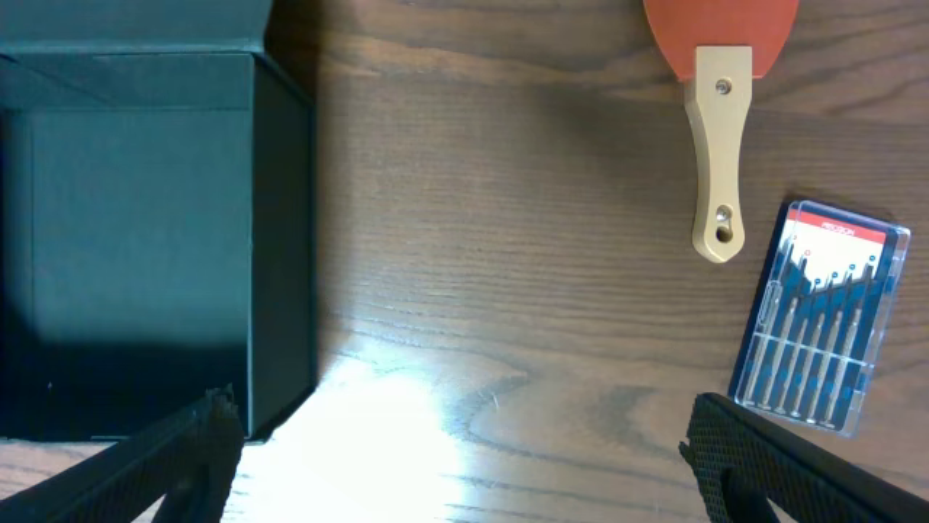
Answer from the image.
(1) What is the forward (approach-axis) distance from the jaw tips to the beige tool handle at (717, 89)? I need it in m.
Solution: That'd be 0.224 m.
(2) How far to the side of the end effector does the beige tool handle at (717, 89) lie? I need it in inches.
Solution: Best guess: 6.0 in to the right.
